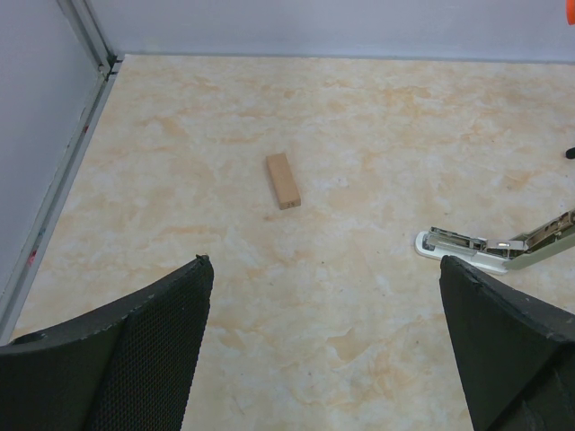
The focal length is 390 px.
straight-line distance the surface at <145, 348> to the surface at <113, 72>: 66.0 centimetres
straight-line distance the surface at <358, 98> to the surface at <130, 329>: 54.4 centimetres
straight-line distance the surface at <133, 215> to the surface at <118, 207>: 2.2 centimetres
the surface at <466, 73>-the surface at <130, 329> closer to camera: the surface at <130, 329>
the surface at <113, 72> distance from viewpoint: 65.0 centimetres
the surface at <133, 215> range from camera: 47.1 centimetres
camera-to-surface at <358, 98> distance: 57.3 centimetres
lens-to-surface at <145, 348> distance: 9.5 centimetres
